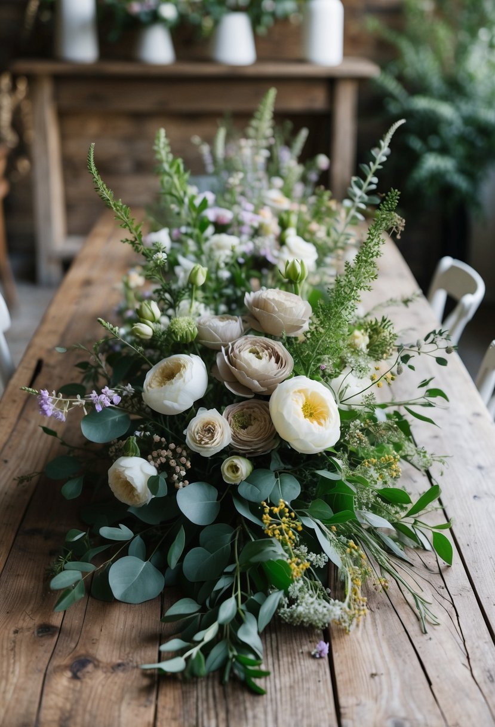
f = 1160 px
Tell me the distance between the white ceramic vase at pixel column 234, row 40 and the white chair at pixel column 458, row 291. Measure in metres. Round it.
1.6 meters
What's the depth of the wooden table leg at pixel column 48, row 182 in this frame (metres)? Round it.
4.3 meters
how far away is the white ceramic vase at pixel column 234, row 40 from the camera in this shot
Measure in metres. Round it.
4.1 meters
Give an estimate of the distance between the wooden table leg at pixel column 48, row 182 and the wooden console table at pixel column 174, row 101. Measure in metres. Round it.
0.5 meters
